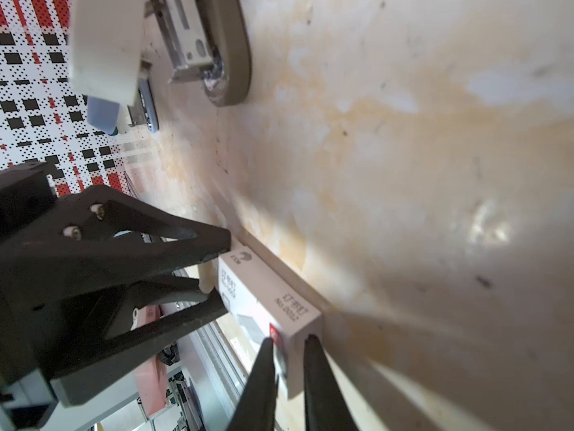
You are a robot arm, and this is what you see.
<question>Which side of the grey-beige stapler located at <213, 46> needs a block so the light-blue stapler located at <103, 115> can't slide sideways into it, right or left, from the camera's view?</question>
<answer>Left.</answer>
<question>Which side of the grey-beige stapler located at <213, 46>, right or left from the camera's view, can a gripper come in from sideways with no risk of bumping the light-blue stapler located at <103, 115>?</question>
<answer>Right.</answer>
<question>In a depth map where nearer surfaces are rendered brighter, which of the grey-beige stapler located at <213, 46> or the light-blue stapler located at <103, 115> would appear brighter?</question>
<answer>The grey-beige stapler.</answer>
